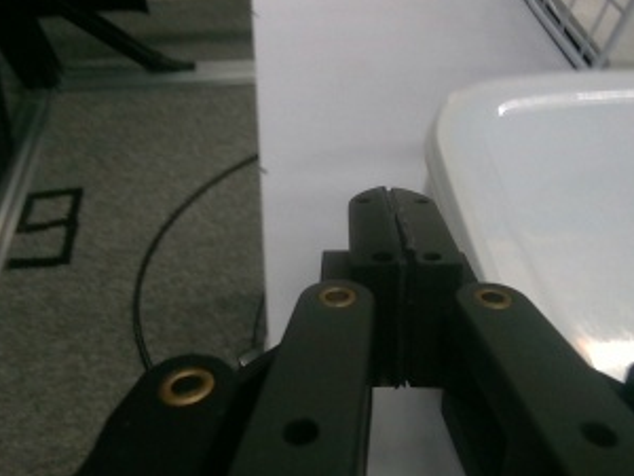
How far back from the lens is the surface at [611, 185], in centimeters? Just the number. 18.7
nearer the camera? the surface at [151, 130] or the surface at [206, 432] surface at [206, 432]
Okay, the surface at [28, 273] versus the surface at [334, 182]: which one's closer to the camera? surface at [334, 182]
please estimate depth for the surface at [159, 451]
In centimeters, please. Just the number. 5.3
